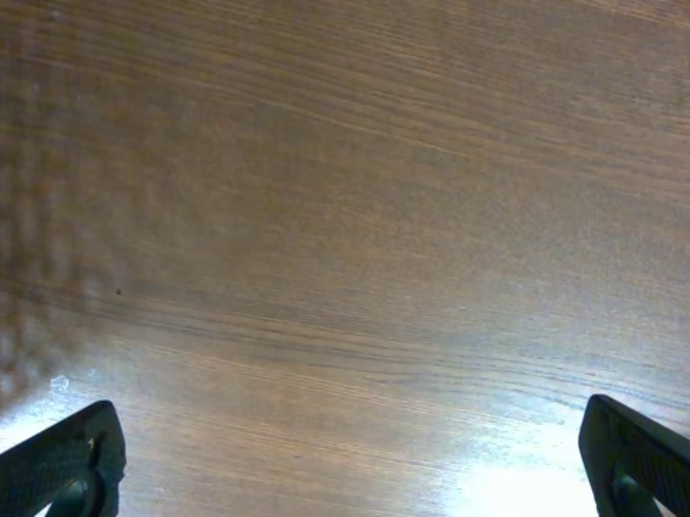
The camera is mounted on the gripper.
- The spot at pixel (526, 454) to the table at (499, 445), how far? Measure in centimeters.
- 2.3 cm
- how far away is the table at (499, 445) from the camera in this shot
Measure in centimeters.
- 35.2 cm
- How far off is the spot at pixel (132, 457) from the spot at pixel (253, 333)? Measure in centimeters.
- 14.1 cm
